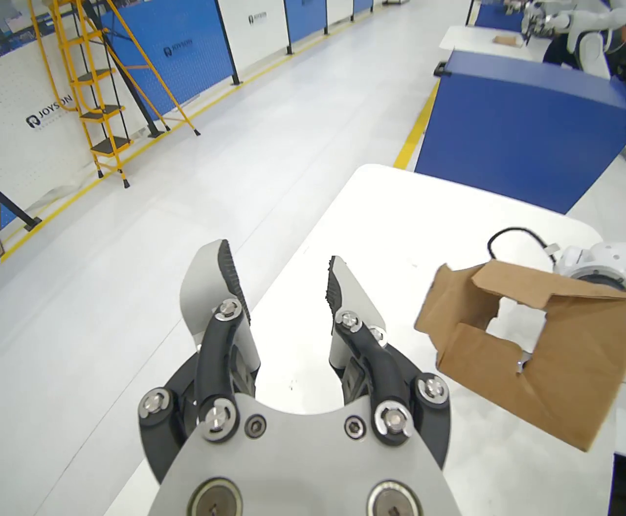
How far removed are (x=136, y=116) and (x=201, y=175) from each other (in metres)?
1.153

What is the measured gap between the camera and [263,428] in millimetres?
62

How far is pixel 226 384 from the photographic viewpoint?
7.1 cm

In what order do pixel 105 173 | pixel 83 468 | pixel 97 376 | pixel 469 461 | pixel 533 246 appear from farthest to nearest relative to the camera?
pixel 105 173
pixel 97 376
pixel 83 468
pixel 533 246
pixel 469 461

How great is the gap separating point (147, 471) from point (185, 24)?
11.718 ft

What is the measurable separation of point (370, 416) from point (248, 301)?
47.54 inches

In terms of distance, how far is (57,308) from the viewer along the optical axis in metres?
1.311

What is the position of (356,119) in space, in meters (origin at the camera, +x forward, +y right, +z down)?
(2.205, 0.494, -1.388)

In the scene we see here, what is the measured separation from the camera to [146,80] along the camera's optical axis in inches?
84.28

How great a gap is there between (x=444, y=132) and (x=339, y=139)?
4.338 feet

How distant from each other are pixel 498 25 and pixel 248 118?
242.7 cm

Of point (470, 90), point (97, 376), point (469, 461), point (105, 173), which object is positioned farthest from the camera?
point (105, 173)

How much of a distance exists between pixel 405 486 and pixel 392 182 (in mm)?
661

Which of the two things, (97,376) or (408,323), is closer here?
(408,323)

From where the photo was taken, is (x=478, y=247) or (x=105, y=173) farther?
(x=105, y=173)

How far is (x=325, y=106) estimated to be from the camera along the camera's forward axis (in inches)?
95.88

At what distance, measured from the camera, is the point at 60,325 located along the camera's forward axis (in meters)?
1.242

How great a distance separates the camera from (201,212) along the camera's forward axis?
165.5 cm

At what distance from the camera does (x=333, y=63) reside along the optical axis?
125.48 inches

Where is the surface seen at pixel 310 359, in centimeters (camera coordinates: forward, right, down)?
(38.6, 1.0, 15.8)

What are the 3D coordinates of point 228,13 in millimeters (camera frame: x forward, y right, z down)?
(2589, -916, -3013)

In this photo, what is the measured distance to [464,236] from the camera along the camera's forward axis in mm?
499

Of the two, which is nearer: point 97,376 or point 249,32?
point 97,376
